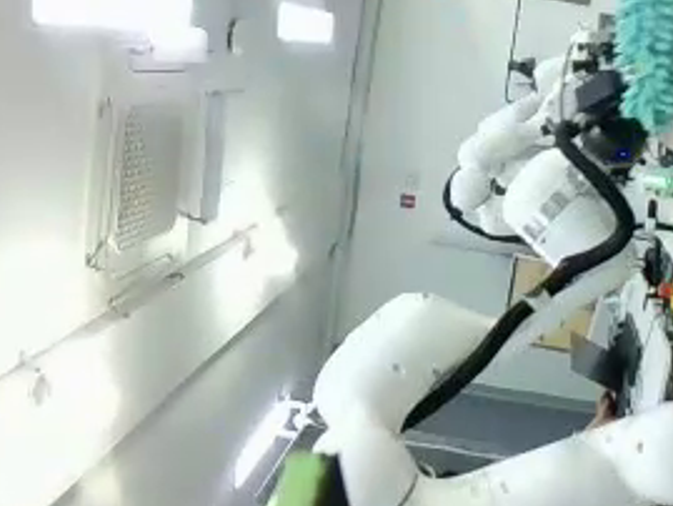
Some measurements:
Of the pair point (x=111, y=179) and point (x=163, y=259), the one farther out is point (x=163, y=259).
The scene depth at point (x=8, y=424) is 2.67 m.
Compared with point (x=231, y=402), point (x=311, y=314) is farther from the lens by 0.79 m.
The distance from point (x=8, y=424) to point (x=231, y=402) is 1.78 m.
